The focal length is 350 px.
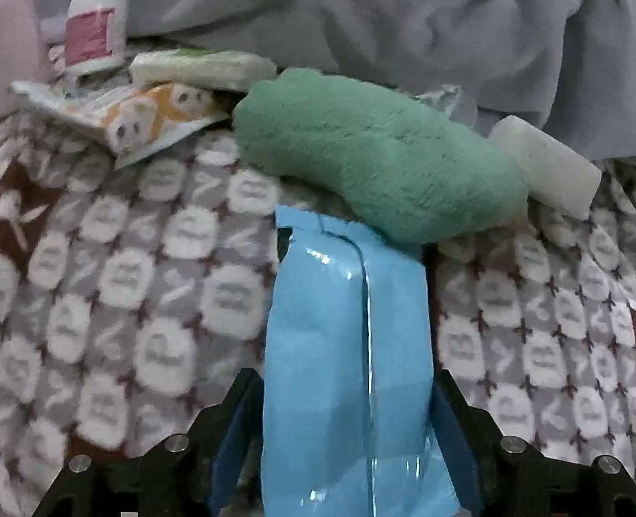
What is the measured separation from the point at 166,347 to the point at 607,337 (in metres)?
0.22

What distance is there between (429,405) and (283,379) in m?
0.05

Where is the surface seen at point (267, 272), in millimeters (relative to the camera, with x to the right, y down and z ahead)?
(-21, 6, 141)

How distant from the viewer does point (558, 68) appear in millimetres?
143

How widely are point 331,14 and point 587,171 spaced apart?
0.503 ft

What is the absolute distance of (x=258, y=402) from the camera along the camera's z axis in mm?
105

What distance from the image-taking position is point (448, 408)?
0.09 metres

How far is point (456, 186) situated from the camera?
11.7 centimetres

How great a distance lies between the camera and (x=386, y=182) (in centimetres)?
12.3

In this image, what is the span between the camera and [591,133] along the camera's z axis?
0.15 meters

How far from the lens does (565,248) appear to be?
0.16m

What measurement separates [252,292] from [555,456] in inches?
6.04

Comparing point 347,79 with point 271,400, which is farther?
point 347,79

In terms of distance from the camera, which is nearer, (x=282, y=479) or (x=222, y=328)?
(x=282, y=479)

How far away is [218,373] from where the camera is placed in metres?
0.12

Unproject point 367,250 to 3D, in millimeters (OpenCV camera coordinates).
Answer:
(17, -3, 123)

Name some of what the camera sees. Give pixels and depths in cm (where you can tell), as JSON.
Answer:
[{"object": "small white bottle", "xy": [97, 21]}, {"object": "shiny blue plastic packet", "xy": [343, 377], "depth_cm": 10.0}, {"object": "flat white pack", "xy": [202, 66], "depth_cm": 15.9}, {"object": "pig-print wrapper", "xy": [151, 112], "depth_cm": 14.0}, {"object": "green fluffy cloth", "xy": [377, 157], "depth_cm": 12.5}, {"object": "crumpled grey duvet", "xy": [434, 10], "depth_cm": 14.2}]

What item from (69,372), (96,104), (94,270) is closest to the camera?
(69,372)
